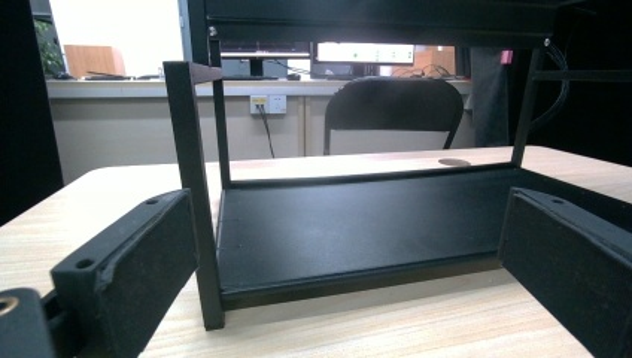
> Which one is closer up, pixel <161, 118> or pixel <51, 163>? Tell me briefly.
The closer one is pixel <51, 163>.
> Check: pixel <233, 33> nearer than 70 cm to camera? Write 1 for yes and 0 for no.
1
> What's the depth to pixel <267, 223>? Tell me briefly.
32.7 cm.
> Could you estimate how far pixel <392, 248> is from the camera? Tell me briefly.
Estimated at 28.2 cm.
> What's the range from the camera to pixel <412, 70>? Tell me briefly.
Estimated at 221.7 cm.
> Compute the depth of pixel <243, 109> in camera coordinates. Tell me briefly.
Maybe 152.7 cm.
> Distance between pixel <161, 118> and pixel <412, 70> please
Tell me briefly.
Best guess: 162.3 cm.
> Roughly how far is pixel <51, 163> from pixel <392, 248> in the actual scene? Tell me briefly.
Estimated: 129.1 cm.
